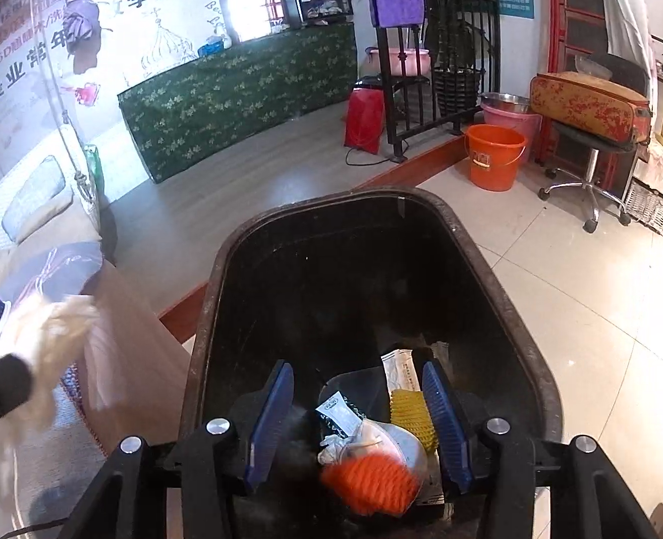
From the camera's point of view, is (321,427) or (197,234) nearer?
(321,427)

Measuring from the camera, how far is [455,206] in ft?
4.06

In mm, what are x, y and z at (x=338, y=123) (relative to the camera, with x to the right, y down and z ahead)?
(28, -958, 1890)

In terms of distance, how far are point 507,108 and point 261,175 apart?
4.365 feet

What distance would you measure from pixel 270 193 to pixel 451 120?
1.00m

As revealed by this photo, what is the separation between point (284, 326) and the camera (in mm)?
353

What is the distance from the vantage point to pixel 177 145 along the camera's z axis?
1816 mm

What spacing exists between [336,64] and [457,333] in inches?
102.30

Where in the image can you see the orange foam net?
(371, 484)

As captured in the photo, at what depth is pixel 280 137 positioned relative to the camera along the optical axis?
191.8cm

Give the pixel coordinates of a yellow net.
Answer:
[409,414]

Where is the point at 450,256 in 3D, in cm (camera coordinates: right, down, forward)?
(9.3, -1.1, 23.3)

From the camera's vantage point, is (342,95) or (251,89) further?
(342,95)

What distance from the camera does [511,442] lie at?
58 millimetres

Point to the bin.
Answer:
(459, 227)

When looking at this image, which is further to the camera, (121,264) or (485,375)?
(121,264)

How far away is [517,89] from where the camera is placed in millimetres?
1440

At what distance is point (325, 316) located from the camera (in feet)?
1.26

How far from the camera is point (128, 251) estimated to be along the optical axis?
1.30 metres

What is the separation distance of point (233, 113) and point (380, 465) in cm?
224.6
